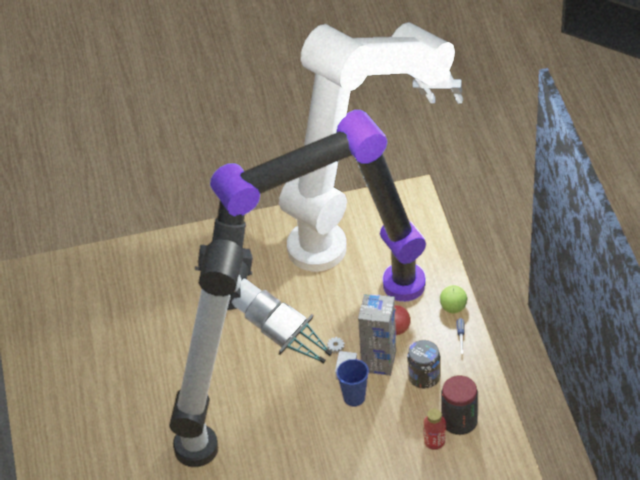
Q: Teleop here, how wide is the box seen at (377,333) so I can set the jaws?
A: 0.08m
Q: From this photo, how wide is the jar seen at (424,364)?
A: 0.07m
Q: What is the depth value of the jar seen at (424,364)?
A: 3.90m
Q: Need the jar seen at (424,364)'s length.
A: 0.11m
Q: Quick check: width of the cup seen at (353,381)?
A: 0.06m
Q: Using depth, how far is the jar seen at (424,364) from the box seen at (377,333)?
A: 0.13m
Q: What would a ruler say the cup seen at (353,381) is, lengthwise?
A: 0.11m
